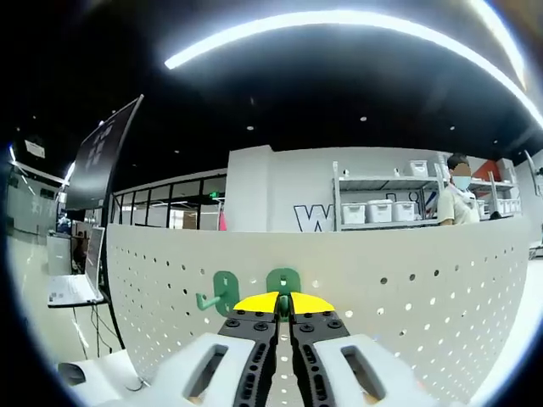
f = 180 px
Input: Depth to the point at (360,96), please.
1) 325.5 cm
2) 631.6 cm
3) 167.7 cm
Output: 3
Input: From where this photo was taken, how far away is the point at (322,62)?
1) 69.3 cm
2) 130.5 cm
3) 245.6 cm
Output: 2
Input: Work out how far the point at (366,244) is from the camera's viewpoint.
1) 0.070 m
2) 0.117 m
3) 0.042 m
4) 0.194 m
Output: 2
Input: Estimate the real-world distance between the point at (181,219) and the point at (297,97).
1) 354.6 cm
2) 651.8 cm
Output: 1
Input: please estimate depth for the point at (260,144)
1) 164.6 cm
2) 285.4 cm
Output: 2
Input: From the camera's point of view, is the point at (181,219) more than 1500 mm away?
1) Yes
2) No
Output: 1
